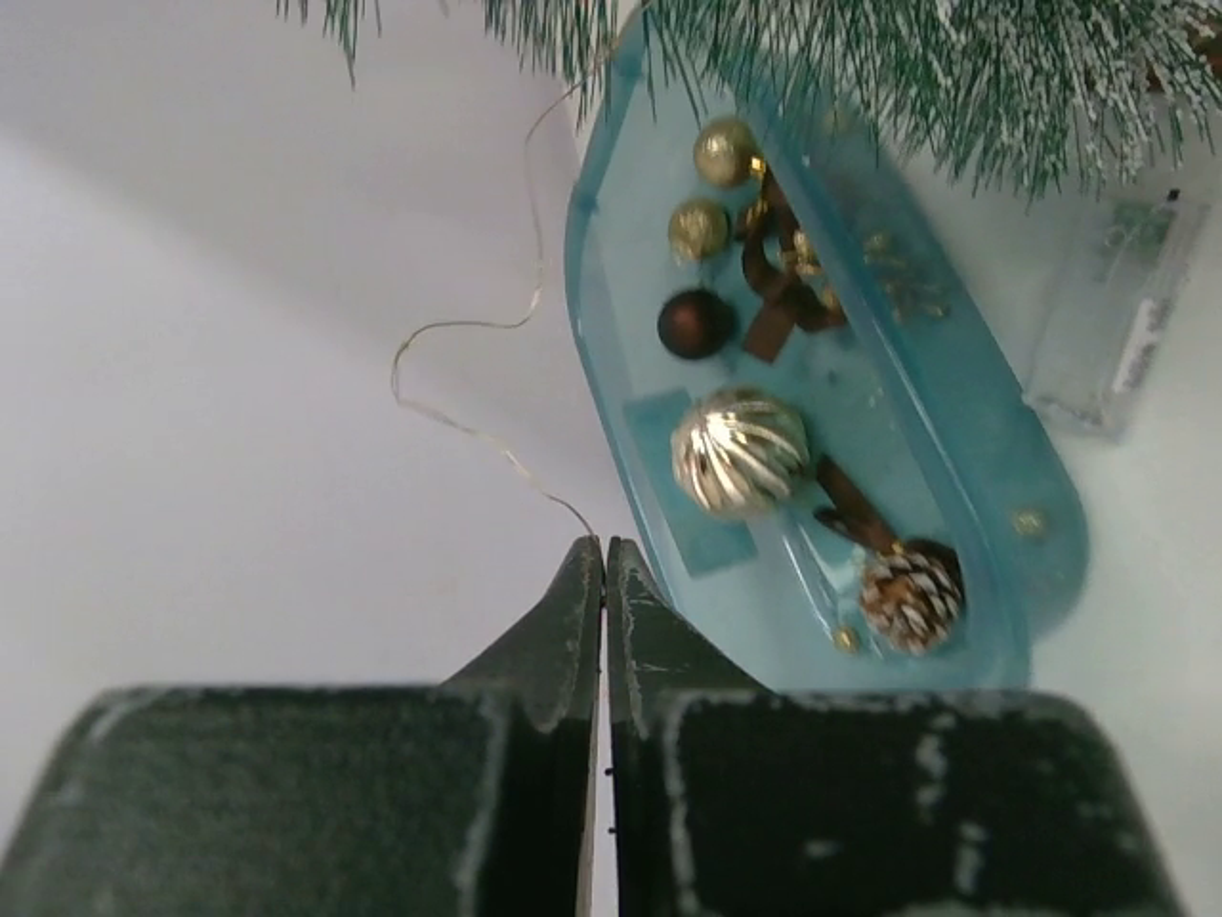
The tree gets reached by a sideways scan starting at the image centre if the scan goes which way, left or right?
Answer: Right
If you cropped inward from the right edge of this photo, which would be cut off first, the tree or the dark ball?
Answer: The tree
